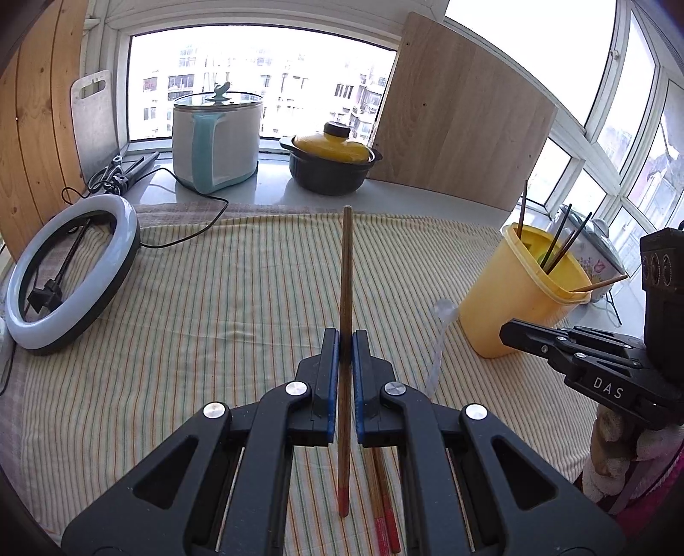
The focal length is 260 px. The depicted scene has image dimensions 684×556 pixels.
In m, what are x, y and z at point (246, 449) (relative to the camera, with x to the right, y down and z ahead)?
(-0.023, 0.044, 0.050)

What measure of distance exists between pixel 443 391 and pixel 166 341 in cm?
28.3

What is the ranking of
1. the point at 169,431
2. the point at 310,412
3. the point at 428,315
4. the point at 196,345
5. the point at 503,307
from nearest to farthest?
the point at 310,412 → the point at 169,431 → the point at 196,345 → the point at 503,307 → the point at 428,315

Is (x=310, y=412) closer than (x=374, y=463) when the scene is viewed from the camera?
Yes

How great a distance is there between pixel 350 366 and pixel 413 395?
45 millimetres

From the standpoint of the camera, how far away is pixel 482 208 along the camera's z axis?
2.188 feet

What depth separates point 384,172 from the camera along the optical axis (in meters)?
0.576

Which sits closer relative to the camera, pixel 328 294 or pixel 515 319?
pixel 515 319

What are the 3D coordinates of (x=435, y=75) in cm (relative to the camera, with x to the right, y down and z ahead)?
(19.9, -41.8, 42.3)

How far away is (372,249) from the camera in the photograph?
1.251 ft

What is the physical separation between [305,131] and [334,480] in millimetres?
518

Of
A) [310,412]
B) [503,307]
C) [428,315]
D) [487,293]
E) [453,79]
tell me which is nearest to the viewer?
[310,412]

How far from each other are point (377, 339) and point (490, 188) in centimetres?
64.4

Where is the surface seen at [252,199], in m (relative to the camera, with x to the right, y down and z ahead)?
(-0.150, -0.119, 0.409)

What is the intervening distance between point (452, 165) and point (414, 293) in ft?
1.416

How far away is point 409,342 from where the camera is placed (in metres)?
0.281

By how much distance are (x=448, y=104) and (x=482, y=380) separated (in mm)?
556

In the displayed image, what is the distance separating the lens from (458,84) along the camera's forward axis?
442 millimetres

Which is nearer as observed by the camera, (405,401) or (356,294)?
(405,401)

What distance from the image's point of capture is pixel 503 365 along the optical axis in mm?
285

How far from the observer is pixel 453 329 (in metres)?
0.311

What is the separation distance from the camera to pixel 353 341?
0.113 meters

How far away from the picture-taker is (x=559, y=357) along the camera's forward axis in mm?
112
